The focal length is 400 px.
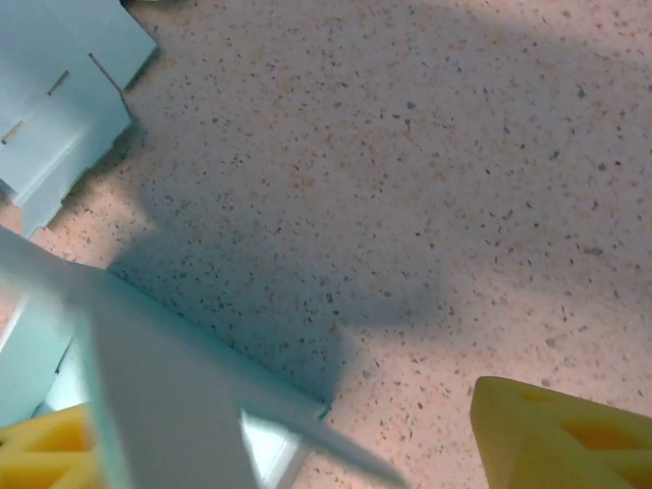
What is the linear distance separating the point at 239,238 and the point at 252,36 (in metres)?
0.12

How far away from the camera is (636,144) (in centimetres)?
17.6

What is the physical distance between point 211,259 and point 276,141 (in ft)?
0.24

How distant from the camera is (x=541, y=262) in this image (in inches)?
7.00

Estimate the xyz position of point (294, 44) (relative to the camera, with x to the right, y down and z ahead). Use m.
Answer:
(-0.018, -0.115, 0.223)

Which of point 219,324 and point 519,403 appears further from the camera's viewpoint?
point 219,324

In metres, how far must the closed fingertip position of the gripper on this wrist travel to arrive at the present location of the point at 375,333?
0.10

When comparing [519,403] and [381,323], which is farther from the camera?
[381,323]

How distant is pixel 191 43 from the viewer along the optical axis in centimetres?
24.0

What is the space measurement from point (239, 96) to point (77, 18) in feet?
0.46

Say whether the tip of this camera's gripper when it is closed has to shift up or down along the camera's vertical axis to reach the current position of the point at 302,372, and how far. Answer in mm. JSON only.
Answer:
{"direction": "down", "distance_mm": 26}

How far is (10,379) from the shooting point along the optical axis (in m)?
0.21

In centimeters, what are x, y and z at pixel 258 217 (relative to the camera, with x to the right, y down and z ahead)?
(-3.7, -1.7, 21.3)

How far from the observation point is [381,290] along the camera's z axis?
0.19 metres

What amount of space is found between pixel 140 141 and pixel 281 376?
0.16m

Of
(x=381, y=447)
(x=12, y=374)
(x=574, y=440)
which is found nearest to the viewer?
(x=574, y=440)

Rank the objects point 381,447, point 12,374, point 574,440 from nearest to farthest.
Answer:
point 574,440
point 381,447
point 12,374

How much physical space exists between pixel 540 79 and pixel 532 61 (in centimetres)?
1.0

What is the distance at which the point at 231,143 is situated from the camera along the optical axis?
0.734ft

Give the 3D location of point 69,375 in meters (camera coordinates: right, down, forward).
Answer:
(-0.146, 0.072, 0.224)

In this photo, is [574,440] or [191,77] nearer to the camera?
[574,440]

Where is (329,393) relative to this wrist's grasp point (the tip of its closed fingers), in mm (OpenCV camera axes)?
(0, 35, 98)

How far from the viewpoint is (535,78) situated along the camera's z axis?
0.624 ft

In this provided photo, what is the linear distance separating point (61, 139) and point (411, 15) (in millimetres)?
225

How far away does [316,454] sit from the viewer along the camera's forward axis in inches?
7.42

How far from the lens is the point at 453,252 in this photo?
18.7cm

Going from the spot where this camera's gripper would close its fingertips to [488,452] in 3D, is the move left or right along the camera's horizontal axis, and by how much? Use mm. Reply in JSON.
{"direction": "right", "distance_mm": 33}
